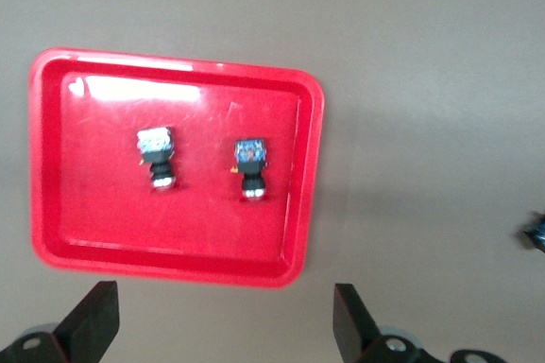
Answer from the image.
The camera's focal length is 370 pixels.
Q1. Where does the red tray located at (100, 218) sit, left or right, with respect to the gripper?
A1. left

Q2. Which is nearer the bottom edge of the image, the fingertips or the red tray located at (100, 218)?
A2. the fingertips

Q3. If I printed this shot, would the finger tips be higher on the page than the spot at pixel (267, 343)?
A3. yes

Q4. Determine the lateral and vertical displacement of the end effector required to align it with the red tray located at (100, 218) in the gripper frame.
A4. 0.179 m left; 0.030 m down

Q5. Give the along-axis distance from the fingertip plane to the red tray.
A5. approx. 0.297 m

